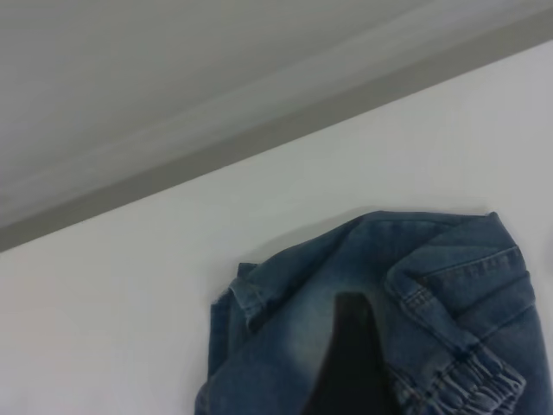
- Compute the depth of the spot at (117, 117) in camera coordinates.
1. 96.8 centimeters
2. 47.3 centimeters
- 2
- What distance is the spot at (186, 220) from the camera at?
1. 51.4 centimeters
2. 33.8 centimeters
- 1
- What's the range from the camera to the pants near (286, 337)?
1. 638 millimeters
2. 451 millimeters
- 2
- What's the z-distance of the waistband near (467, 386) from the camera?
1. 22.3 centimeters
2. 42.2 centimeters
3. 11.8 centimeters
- 2
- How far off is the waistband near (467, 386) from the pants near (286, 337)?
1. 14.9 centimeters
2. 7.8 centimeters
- 1
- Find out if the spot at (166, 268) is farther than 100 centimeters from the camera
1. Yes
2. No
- 2
